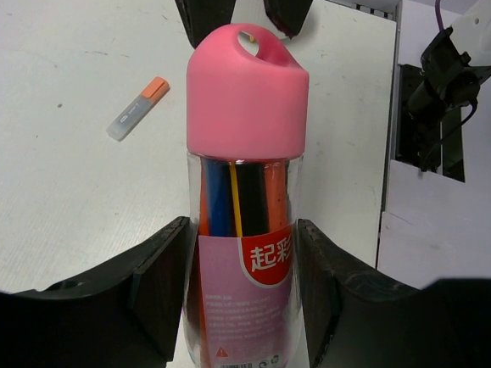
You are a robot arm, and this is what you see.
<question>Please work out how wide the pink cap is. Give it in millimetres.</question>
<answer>Approx. 39 mm.</answer>
